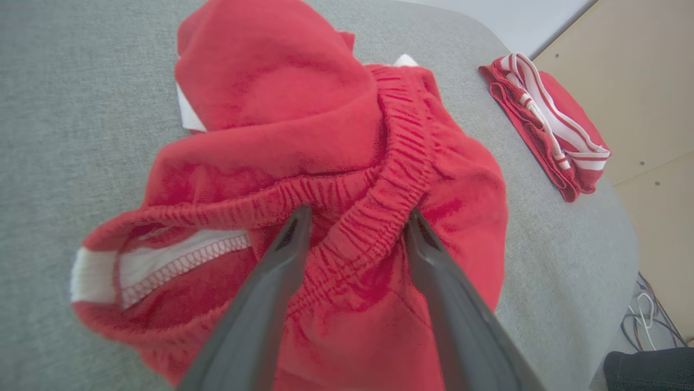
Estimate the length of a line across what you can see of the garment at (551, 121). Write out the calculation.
Actual size: about 16.5 cm
Opposite edges: (506, 56), (595, 185)
Size in pixels = sqrt((595 - 506)^2 + (185 - 56)^2) = 157 px
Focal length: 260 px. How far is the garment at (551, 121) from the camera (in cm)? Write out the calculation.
Depth = focal length * actual size / size in pixels = 260 * 16.5 / 157 = 27.3 cm
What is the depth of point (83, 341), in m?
0.08
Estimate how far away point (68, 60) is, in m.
0.12
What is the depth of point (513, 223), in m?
0.21
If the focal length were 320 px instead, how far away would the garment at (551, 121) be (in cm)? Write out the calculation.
Depth = focal length * actual size / size in pixels = 320 * 16.5 / 157 = 33.6 cm
